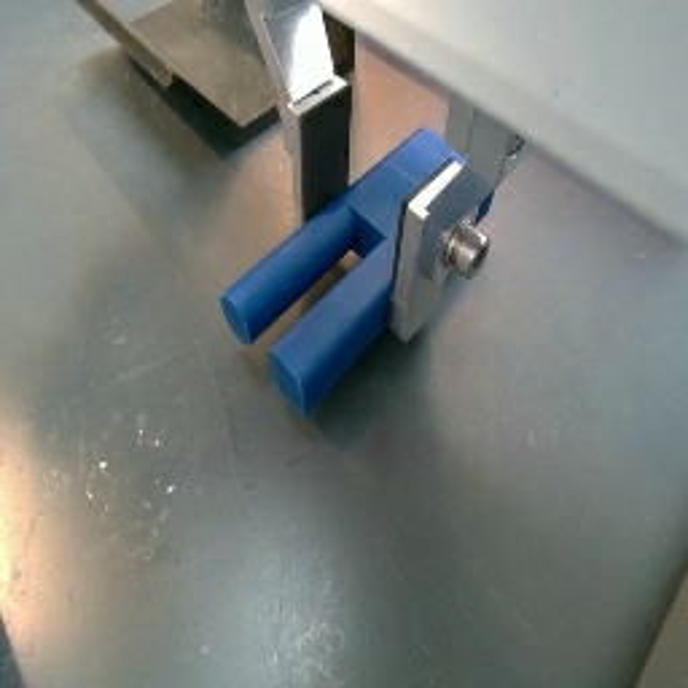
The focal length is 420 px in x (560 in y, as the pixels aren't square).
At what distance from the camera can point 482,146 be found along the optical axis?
9.8cm

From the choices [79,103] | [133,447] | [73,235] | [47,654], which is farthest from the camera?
[79,103]

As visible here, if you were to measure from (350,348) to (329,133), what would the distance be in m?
0.053

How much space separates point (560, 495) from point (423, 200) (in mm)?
77

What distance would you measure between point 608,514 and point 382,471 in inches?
2.57

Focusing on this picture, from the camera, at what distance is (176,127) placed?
21.4 cm

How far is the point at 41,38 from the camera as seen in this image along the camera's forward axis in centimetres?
26.3

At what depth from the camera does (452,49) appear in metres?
0.067

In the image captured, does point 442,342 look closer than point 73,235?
Yes

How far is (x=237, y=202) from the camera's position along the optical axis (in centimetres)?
18.7

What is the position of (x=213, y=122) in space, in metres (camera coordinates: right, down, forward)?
(-0.063, -0.087, 0.215)

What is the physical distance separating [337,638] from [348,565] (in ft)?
0.046

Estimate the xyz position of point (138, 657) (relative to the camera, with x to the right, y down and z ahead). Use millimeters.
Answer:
(-51, 60, 108)

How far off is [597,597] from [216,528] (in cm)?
10.6

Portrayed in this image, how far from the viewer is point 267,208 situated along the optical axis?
184mm

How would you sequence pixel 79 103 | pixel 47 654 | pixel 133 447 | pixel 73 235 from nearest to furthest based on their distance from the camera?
pixel 47 654 < pixel 133 447 < pixel 73 235 < pixel 79 103

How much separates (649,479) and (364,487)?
0.085 m

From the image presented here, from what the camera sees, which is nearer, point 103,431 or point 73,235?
point 103,431

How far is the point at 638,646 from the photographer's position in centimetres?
10.5

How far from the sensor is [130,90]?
0.233 meters

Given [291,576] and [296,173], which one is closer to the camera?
[291,576]

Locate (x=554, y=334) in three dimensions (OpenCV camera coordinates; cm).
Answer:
(7.8, -0.3, 14.9)

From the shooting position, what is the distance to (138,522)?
124mm
